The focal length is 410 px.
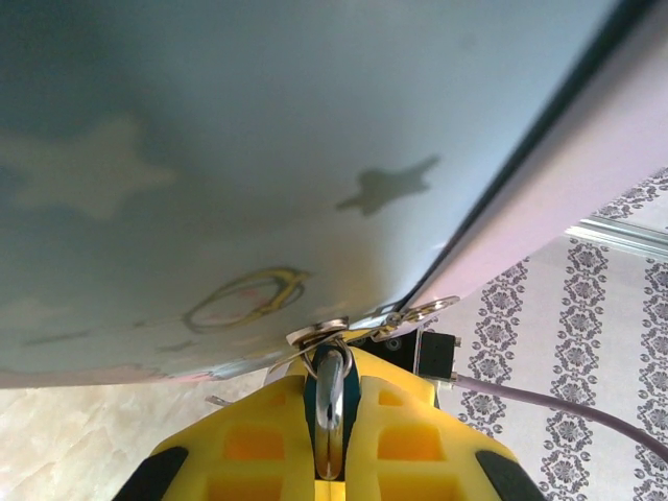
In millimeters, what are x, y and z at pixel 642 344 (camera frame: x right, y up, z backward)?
(532, -154, -685)

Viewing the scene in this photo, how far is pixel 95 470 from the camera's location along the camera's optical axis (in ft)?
0.697

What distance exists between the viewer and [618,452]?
631mm

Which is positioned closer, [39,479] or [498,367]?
[39,479]

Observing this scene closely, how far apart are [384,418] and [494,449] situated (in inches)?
0.74

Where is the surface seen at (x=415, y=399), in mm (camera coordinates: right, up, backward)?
(18, -29, -81)

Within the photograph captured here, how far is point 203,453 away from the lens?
0.205 feet

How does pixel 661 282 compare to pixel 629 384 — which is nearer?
pixel 629 384

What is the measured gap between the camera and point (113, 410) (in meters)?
0.214

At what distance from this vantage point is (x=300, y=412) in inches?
2.98

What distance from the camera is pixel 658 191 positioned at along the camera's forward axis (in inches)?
24.81

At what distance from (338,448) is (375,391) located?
17 millimetres

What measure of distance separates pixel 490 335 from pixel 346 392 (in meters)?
0.685

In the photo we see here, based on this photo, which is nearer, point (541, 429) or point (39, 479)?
point (39, 479)

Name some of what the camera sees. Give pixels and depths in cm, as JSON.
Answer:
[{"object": "padlock", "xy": [329, 412], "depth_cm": 6.9}]

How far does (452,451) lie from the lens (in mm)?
64

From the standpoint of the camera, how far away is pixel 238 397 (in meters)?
0.464

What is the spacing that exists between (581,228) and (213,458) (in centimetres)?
83.0
